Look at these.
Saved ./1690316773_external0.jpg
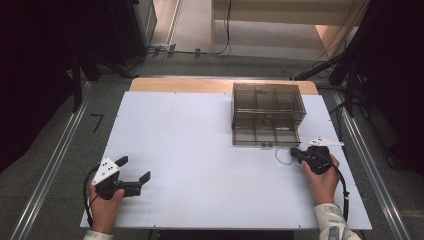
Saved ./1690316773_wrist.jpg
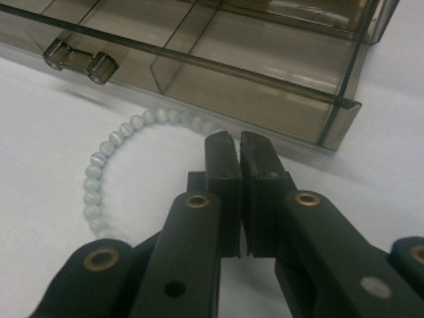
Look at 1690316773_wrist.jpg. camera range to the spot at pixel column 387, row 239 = 9.7 centimeters
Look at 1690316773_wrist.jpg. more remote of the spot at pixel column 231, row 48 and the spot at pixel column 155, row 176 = the spot at pixel column 231, row 48
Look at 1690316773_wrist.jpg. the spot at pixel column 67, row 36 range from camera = 12.2 centimeters
